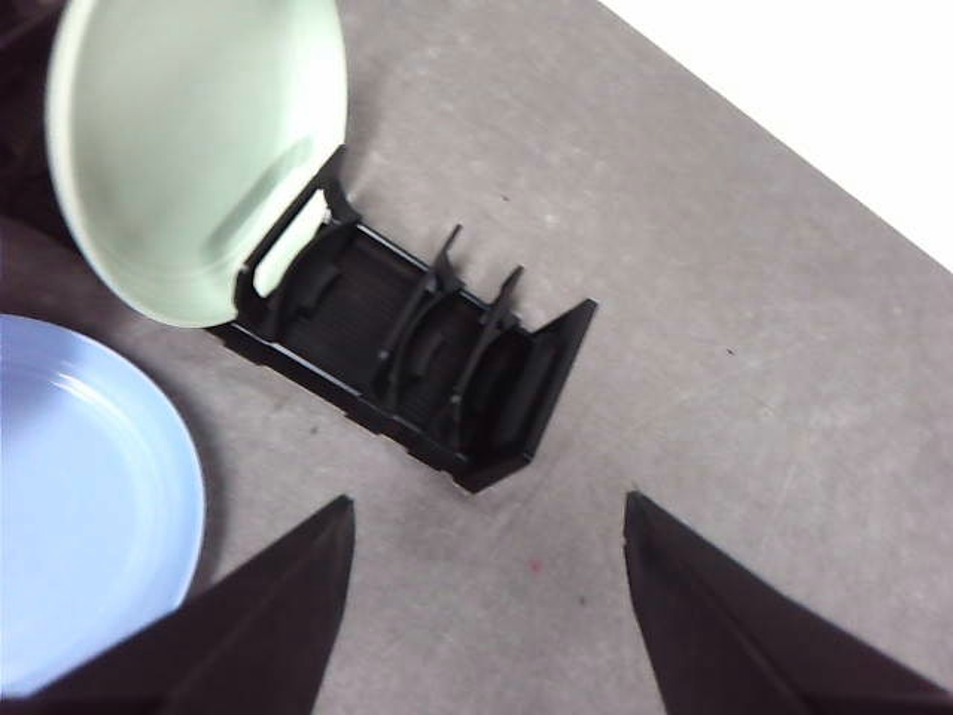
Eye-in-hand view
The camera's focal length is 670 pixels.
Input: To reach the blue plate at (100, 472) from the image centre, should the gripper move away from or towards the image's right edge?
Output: Away from
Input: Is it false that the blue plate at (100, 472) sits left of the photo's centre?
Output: No
